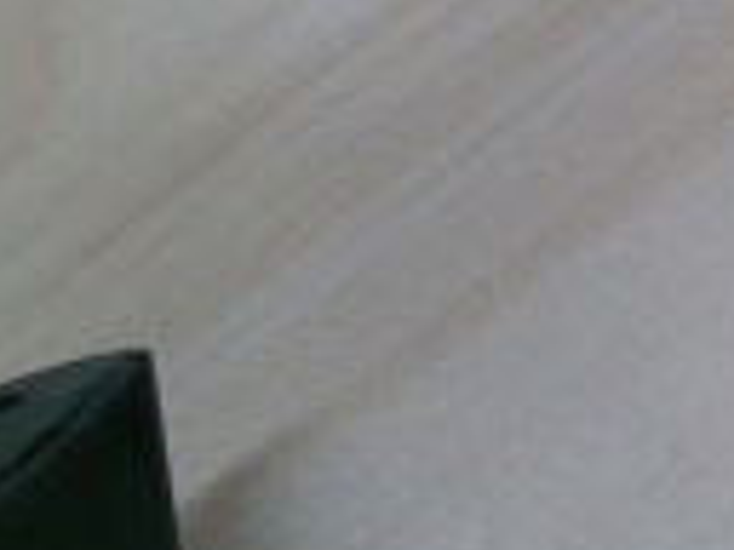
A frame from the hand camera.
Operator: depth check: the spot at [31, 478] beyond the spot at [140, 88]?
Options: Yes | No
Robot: No
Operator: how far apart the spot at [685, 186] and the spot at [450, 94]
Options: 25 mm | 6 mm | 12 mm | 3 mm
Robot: 25 mm
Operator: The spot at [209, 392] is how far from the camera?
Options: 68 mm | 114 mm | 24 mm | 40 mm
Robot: 114 mm
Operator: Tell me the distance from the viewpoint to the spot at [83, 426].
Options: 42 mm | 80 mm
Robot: 80 mm
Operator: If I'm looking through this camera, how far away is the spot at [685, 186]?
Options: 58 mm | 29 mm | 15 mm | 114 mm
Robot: 114 mm
